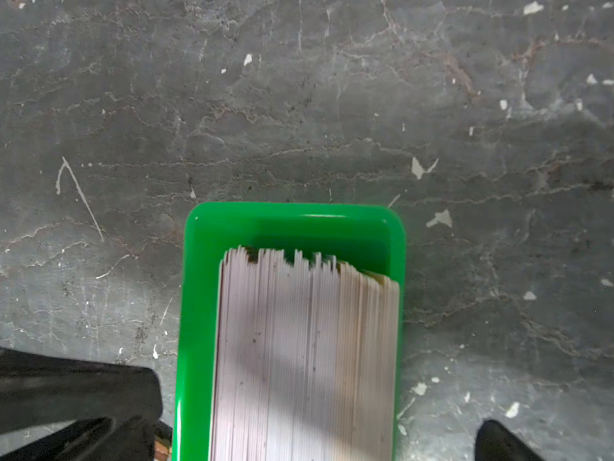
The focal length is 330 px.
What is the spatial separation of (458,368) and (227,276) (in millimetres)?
106

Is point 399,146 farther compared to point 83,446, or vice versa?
point 399,146

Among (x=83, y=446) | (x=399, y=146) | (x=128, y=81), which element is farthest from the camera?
(x=128, y=81)

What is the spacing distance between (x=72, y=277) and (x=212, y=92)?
0.154 meters

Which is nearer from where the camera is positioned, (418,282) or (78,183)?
(418,282)

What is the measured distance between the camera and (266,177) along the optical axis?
0.182 m

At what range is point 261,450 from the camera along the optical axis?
0.115 metres

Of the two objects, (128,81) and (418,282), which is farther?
(128,81)

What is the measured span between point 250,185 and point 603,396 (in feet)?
0.592

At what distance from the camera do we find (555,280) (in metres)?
0.131

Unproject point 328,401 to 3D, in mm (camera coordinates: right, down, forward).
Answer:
(7, 54, 108)

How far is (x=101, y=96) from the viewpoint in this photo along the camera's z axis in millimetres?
232

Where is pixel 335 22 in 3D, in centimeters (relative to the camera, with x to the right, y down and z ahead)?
(1.5, -9.9, 17.3)

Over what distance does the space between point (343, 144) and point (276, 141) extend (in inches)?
1.48

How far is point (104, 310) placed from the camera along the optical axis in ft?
0.716

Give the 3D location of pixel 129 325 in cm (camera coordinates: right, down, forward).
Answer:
(-11.2, 5.7, 21.0)

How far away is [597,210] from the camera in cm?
12.8

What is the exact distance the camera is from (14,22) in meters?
0.273

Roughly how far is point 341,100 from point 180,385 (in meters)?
0.147

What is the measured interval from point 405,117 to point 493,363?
0.111 metres

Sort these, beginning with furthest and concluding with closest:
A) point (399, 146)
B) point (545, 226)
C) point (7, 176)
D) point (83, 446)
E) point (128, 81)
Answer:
point (7, 176)
point (128, 81)
point (399, 146)
point (545, 226)
point (83, 446)

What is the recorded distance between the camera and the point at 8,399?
3.44 inches

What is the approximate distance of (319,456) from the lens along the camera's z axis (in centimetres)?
10.7
